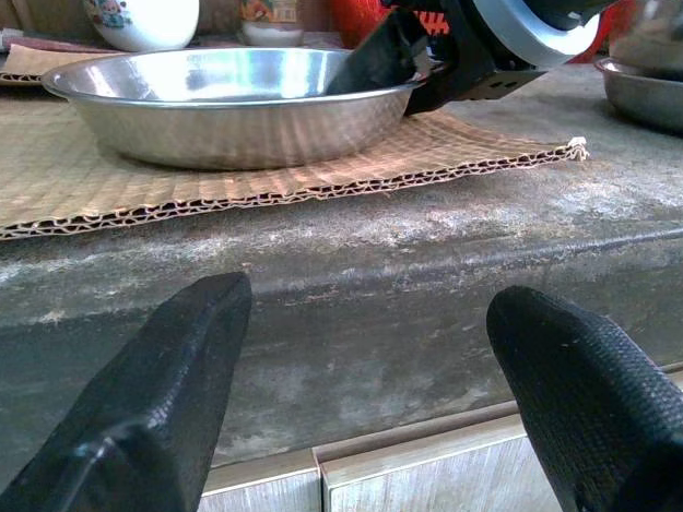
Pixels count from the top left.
Prompt: Check whether the distance from the camera to the dish seen at (231, 108) is below 20 cm. (yes/no)
Response: Yes

Prompt: distance from camera to the spot at pixel (416, 48) (cm)? No need to be exact. Just the number.
Response: 19

Prompt: What depth does the camera see the spot at pixel (197, 44) at (cm)? No need to be exact. Just the number.
Response: 51

Prompt: Quick one: depth of the spot at pixel (651, 189) (cm)? No need to be exact. Just the number.
Response: 18

Prompt: What is the depth value of the spot at pixel (420, 409) (cm)? No need to be exact. Just the number.
Response: 16

Prompt: Is the spot at pixel (334, 194) or the spot at pixel (554, 464) the nearer one?
Response: spot at pixel (554, 464)

Prompt: How far away does the spot at pixel (107, 348) sit from the point where this was shot (cm)? No need to be exact. Just the number.
Response: 12

